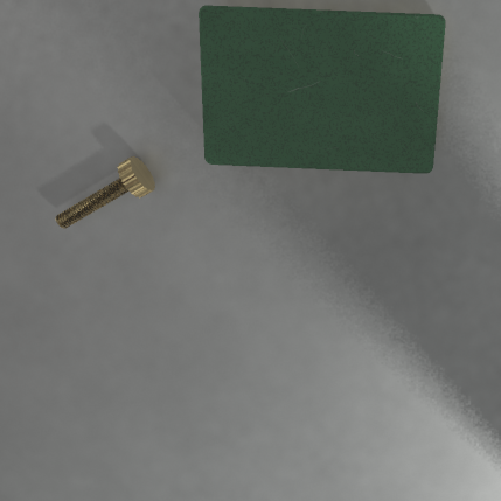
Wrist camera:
Query: How far must I push the gripper forward so the fingertips line up with the sponge? (in cm)
Result: 21.5
Query: Range to the bolt? (in cm)
Result: 31.6
Query: Relative to the hand, does the bolt fall on the left or right?
Result: left
Query: What distance along the pointing axis separates the jaws from pixel column 319, row 248? (in cm)
Result: 24.2
